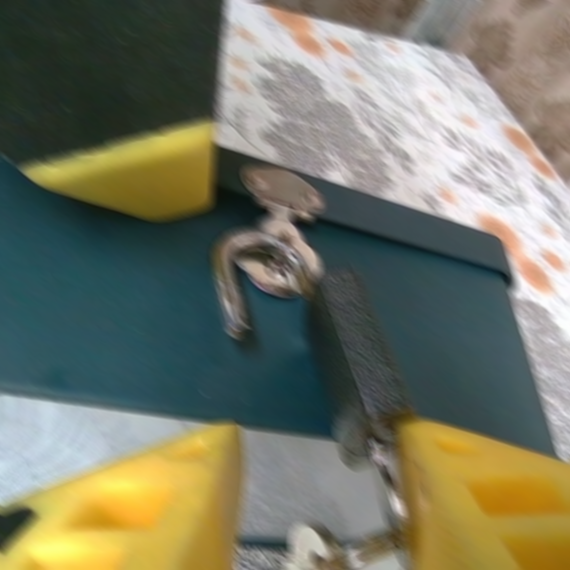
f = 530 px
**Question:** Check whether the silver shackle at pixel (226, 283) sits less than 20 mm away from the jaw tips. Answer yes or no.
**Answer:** No.

